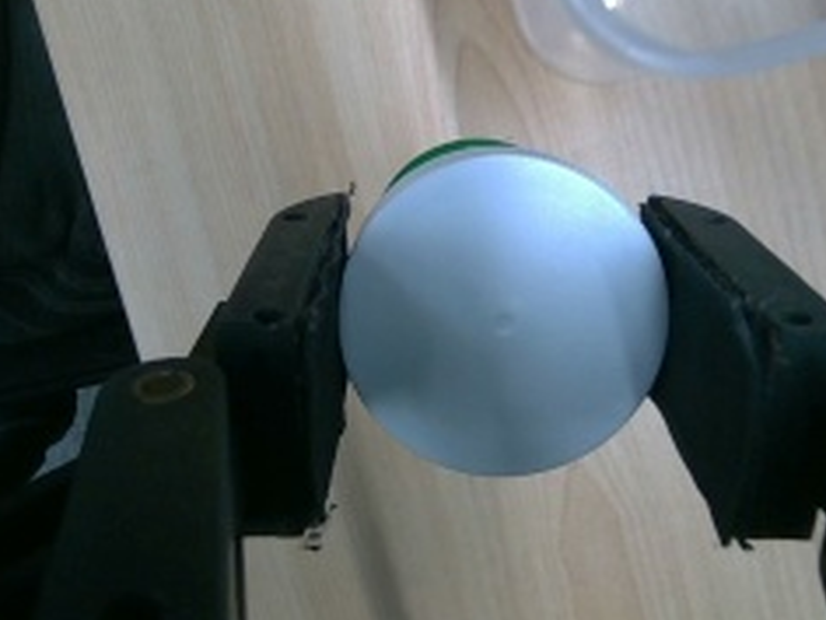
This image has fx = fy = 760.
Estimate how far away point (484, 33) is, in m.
0.248
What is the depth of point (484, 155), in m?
0.089
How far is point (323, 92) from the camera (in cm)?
25.0
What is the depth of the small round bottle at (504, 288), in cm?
9.1
